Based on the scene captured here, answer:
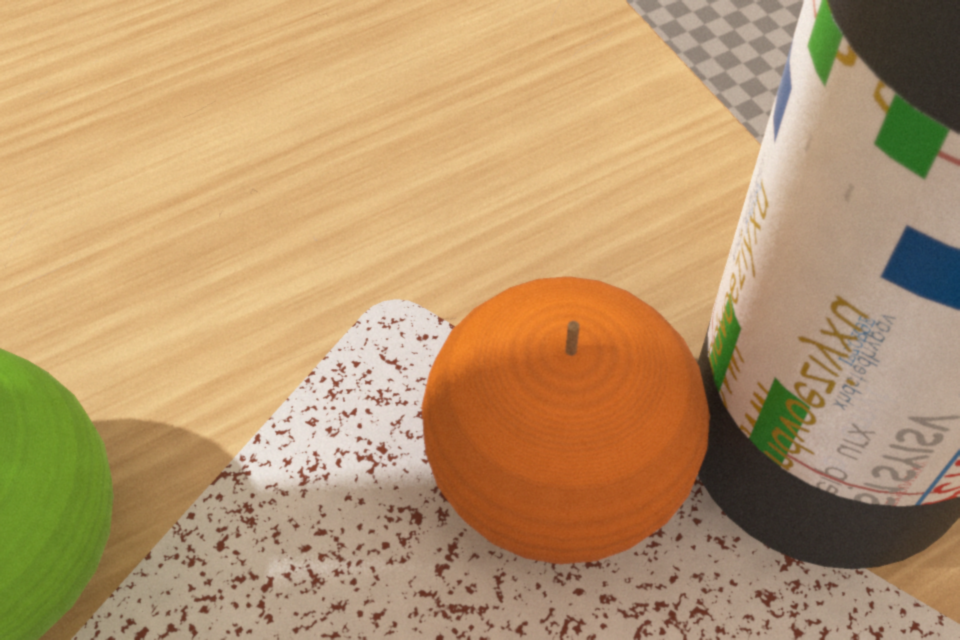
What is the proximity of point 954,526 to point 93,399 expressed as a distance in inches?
9.09

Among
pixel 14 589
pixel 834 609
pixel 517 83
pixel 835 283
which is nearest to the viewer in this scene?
pixel 835 283

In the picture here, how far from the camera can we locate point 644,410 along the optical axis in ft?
0.769

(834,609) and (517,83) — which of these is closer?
(834,609)

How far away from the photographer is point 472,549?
0.279 metres

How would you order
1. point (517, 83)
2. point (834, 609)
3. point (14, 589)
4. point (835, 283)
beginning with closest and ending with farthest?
point (835, 283), point (14, 589), point (834, 609), point (517, 83)

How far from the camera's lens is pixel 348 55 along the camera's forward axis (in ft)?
1.231

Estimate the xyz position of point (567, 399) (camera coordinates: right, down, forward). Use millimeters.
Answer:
(18, 17, 232)

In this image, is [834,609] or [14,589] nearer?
[14,589]

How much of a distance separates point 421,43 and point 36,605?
0.224 meters

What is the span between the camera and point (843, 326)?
0.651ft

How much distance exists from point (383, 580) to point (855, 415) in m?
0.123

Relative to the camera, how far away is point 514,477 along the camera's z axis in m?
0.234

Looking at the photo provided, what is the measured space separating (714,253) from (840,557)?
0.099m

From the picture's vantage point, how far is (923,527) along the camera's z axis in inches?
10.06

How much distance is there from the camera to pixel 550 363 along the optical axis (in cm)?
23.6

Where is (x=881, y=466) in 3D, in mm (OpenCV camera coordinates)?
(83, 30, 227)

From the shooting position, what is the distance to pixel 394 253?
330mm

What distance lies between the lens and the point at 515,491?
0.772ft

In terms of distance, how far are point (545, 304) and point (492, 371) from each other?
0.066ft

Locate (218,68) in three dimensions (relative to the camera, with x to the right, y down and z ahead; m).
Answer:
(-0.088, -0.085, 0.373)

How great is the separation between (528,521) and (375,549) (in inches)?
2.27

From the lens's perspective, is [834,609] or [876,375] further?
[834,609]
